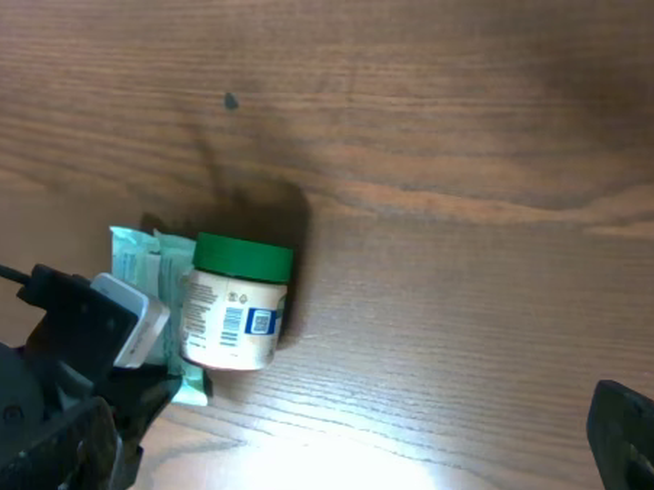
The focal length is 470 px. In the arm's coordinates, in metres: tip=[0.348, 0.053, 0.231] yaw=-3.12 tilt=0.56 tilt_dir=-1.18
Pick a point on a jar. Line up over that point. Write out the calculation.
Jar: at (239, 274)
Going straight down, the gripper lands at: (417, 339)
Error right in the image ≈ -0.106 m
Error up in the image ≈ 0.042 m
Image right, in the arm's axes = (cos(yaw), sin(yaw)) = (cos(-3.12), sin(-3.12)) = (-1.000, -0.022)
Image up, in the arm's axes = (-sin(yaw), cos(yaw)) = (0.022, -1.000)
Move = error right × image right + error up × image up = -0.106 × (-1.000, -0.022) + 0.042 × (0.022, -1.000) = (0.107, -0.040) m
New position = tip + move = (0.348, 0.053) + (0.107, -0.040) = (0.455, 0.013) m
Length of the move = √(0.107² + (-0.040)²) = 0.114 m
Lined up to begin with (within 0.02 m)? 0.114 ≥ 0.02, so no
